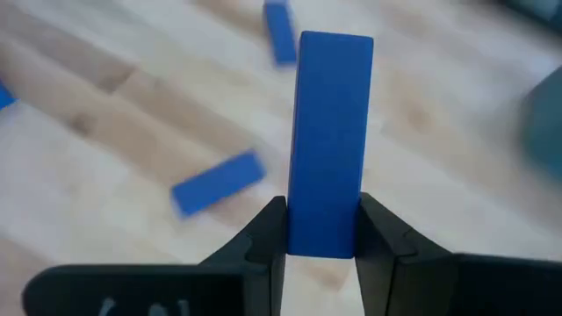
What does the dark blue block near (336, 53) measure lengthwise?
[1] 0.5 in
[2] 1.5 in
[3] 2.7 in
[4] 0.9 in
3
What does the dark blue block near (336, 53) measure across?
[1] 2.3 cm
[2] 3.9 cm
1
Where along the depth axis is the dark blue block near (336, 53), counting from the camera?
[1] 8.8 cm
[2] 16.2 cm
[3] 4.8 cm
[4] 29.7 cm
1
